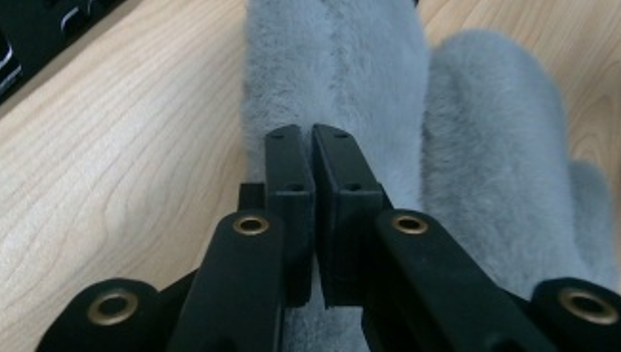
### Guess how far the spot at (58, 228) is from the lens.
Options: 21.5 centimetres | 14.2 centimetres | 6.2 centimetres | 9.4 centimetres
14.2 centimetres

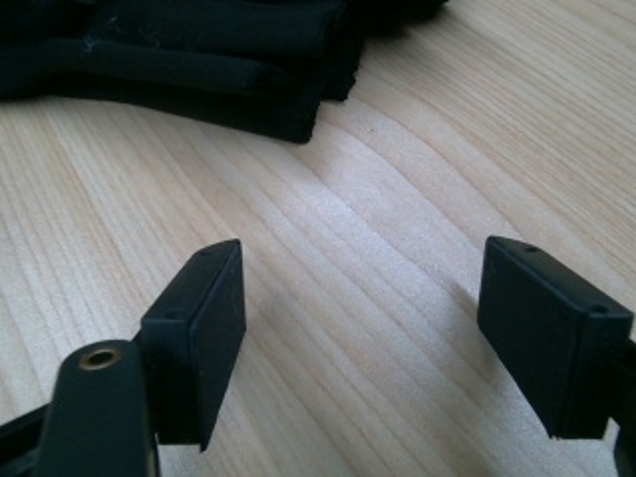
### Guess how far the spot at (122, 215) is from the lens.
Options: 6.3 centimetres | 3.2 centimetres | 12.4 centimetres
12.4 centimetres

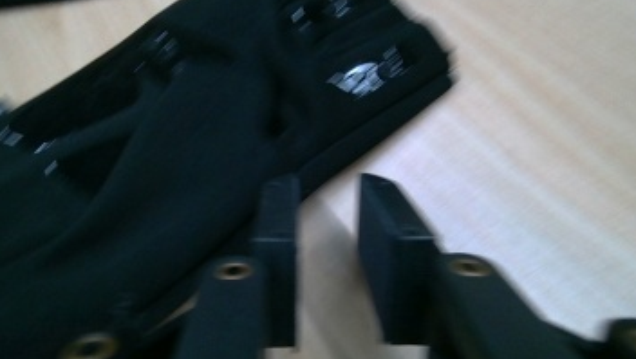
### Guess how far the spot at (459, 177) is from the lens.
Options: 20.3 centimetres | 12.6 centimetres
12.6 centimetres

